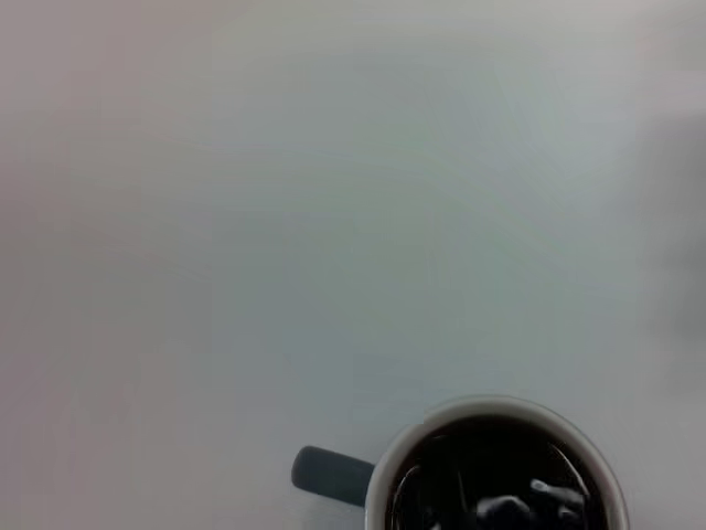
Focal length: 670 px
What's farther from the viewpoint: the spot at pixel (325, 33) or the spot at pixel (675, 437)? -> The spot at pixel (325, 33).
Estimate the distance from the camera to the spot at pixel (367, 127). Roughly is fine. -> About 38 cm.
Is the separation between the spot at pixel (135, 89) and the camera under 90 cm? (Y/N) -> Y.
What's the length of the vector from the spot at pixel (675, 437) to the spot at pixel (325, 33)? Roughly is fine. -> About 29 cm.
If I'm looking through this camera, how far away is the spot at pixel (236, 140)? Roughly is fine. -> About 40 cm.
Let me check the distance from the spot at pixel (135, 89) to the spot at pixel (236, 140). Roughly is fine. -> About 8 cm.
Depth reading at the spot at pixel (386, 161)? Roughly is fine. -> About 37 cm.
For this image, determine the depth of the spot at pixel (653, 190). Roughly is fine. -> About 33 cm.
